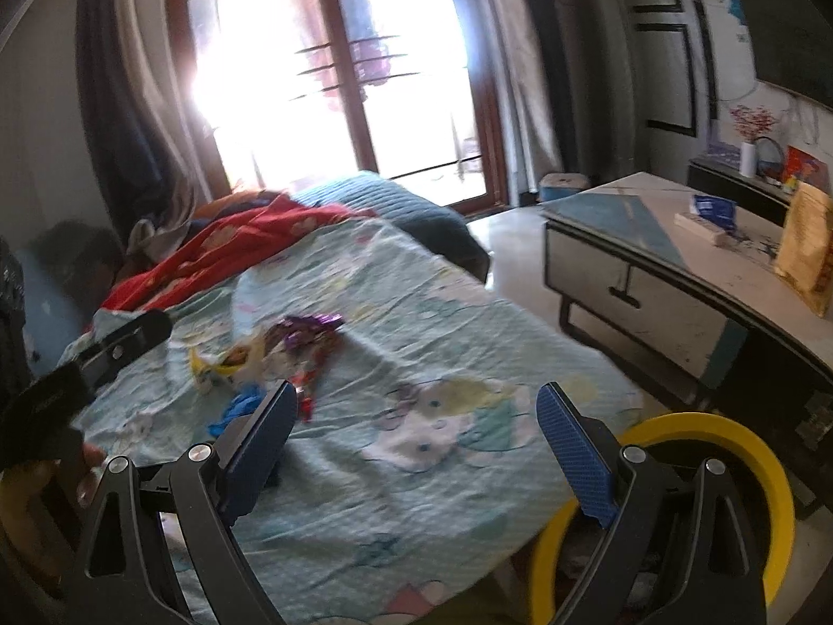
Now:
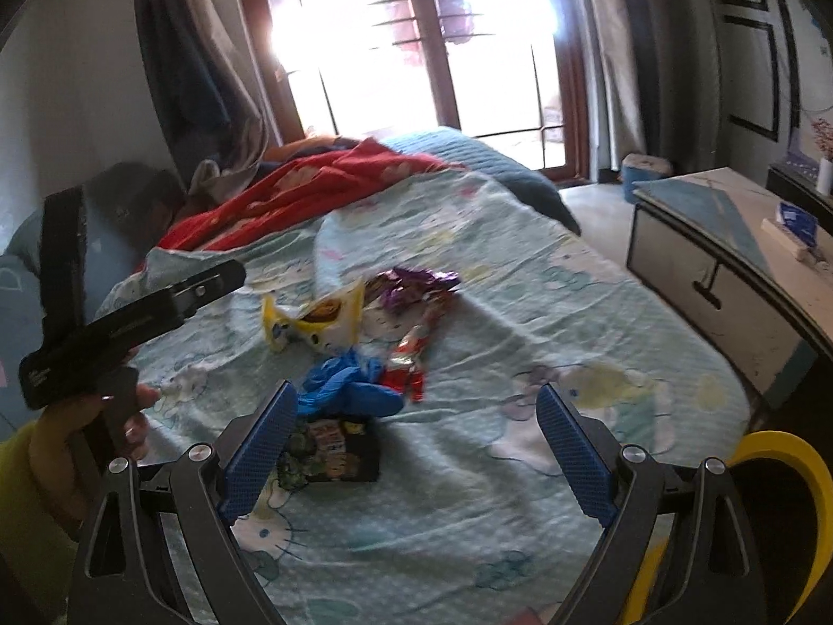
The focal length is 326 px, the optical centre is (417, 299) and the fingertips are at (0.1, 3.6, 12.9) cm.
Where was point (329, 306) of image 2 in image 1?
[240, 353]
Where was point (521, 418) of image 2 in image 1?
[390, 428]
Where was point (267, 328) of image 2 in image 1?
[195, 375]
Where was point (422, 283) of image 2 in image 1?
[310, 326]
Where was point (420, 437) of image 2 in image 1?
[308, 449]
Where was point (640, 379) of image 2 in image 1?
[499, 386]
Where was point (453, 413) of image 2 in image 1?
[334, 428]
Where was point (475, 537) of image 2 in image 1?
[351, 523]
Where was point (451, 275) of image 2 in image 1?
[334, 317]
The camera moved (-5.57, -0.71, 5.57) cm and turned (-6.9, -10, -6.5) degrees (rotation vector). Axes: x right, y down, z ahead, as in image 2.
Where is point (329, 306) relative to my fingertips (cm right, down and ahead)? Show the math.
Same point in image 1: (240, 353)
Lens distortion: too large to triangulate
Depth ≈ 28.1 cm
Right of the camera ≈ -7.8 cm
Down from the camera ≈ 0.7 cm
Offset = (right, down, depth) - fingertips = (-7.8, 0.7, 28.1) - (0.1, 3.6, 12.9) = (-7.9, -2.9, 15.2) cm
Would the fingertips close on that exact spot? no
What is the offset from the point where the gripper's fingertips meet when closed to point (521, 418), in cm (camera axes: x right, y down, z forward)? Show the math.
Same point in image 1: (390, 428)
Lens distortion: too large to triangulate
Depth ≈ 19.4 cm
Right of the camera ≈ 6.7 cm
Down from the camera ≈ 7.7 cm
Offset = (right, down, depth) - fingertips = (6.7, 7.7, 19.4) - (0.1, 3.6, 12.9) = (6.6, 4.1, 6.5) cm
Would the fingertips close on that exact spot? no
